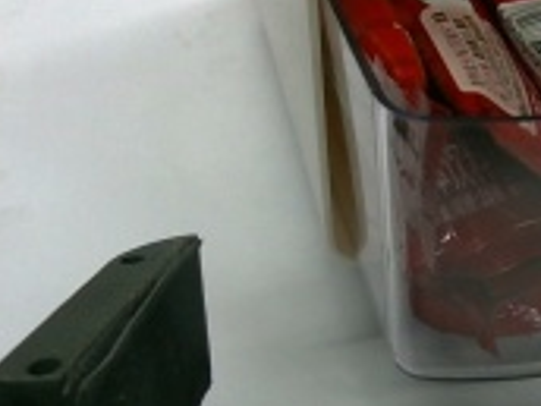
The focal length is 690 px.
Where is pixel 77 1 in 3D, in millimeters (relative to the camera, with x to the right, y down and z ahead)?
(-68, -73, 268)

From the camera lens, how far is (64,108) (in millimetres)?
224

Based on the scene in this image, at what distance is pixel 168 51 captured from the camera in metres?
0.239

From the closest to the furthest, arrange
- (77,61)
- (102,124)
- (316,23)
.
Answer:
1. (316,23)
2. (102,124)
3. (77,61)

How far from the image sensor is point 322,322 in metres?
0.155

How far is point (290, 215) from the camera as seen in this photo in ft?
0.588

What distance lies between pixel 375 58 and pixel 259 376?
0.256 ft

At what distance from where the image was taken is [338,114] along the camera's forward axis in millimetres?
116

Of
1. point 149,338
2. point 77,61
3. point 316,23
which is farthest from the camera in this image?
point 77,61

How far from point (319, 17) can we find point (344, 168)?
2.9 centimetres

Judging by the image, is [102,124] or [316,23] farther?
[102,124]

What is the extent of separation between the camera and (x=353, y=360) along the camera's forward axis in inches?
5.79

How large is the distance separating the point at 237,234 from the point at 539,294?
0.088m

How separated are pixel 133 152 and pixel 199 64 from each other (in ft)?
0.142

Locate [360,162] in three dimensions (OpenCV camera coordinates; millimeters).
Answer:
(15, -7, 115)

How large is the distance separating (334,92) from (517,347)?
56 millimetres

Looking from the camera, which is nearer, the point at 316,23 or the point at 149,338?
the point at 149,338

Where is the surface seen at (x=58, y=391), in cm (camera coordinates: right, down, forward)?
(-1.9, 1.7, 6.7)

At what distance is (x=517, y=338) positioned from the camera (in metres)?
0.115

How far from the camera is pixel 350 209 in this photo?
0.430ft

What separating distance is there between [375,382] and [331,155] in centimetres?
5.2

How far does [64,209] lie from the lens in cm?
19.3
